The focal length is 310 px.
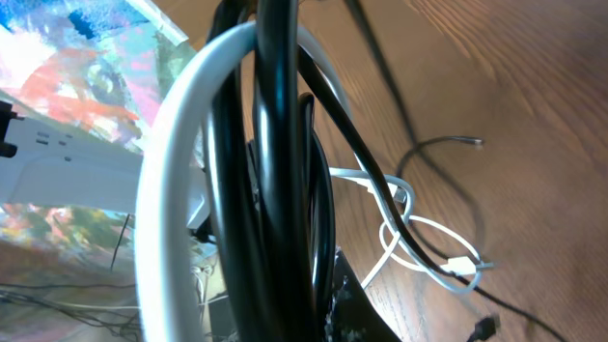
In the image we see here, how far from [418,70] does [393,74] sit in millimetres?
42

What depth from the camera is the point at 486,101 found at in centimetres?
44.0

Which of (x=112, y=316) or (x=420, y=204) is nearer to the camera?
(x=420, y=204)

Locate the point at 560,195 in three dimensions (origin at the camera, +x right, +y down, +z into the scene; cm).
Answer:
(28.9, 2.8, 35.1)

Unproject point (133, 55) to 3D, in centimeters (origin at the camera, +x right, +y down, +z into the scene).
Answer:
(-43.7, -29.6, 79.2)

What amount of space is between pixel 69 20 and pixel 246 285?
0.892 meters

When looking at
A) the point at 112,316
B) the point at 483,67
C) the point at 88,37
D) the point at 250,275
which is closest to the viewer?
the point at 250,275

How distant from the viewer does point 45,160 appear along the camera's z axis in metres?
0.256

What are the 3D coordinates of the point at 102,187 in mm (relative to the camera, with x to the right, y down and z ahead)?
(-193, 16, 297)

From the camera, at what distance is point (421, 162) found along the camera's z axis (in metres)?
0.449

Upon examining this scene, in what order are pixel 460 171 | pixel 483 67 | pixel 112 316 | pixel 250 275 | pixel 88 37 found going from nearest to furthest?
pixel 250 275, pixel 460 171, pixel 483 67, pixel 88 37, pixel 112 316

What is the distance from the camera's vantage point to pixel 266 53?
0.238 ft

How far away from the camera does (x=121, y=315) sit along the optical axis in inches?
51.73

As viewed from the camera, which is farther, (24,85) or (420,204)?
(24,85)

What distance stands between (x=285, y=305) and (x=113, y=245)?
1.589 m

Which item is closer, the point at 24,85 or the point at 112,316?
the point at 24,85

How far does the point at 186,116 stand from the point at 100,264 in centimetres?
173.3

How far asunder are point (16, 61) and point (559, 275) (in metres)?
1.086

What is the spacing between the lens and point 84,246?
4.348 feet

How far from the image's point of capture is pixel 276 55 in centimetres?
7.3

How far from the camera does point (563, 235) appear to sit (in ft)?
1.099

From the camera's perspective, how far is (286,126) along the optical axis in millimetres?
72
